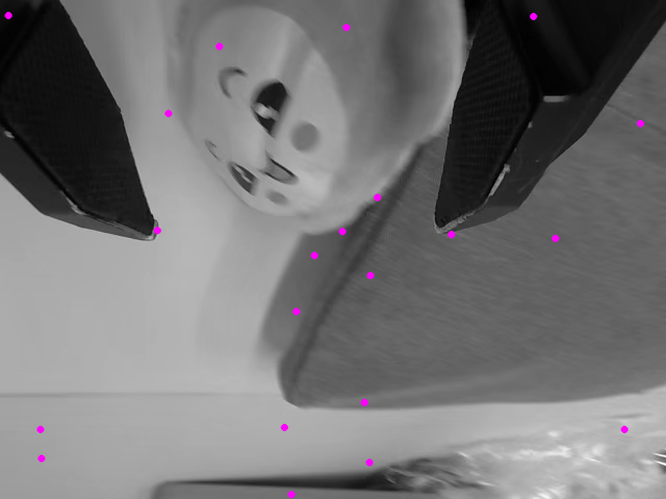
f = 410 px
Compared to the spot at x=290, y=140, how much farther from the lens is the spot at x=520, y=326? 101 mm.
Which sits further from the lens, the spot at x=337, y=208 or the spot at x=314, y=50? The spot at x=337, y=208.
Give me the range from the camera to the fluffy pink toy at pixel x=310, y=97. 92 mm.
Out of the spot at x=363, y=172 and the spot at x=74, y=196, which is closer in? The spot at x=74, y=196.
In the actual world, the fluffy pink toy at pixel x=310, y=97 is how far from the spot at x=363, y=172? 25 mm.
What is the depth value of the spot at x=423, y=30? 90 mm.
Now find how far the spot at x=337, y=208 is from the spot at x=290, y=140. 28 mm.
